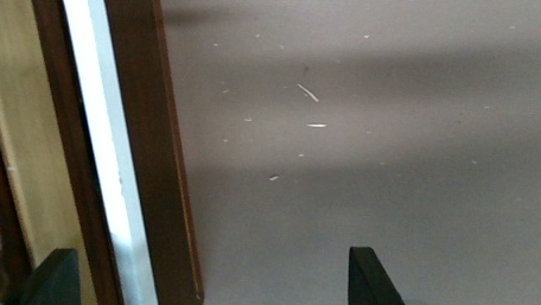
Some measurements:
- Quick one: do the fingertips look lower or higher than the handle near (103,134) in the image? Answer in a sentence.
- The fingertips are lower in the image.
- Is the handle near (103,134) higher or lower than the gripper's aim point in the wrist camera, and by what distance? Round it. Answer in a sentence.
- From the hand camera's perspective, the handle near (103,134) is offset from the gripper centerline by 5 cm up.
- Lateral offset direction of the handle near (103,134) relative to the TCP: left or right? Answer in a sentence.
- Relative to the gripper, the handle near (103,134) is on the left.
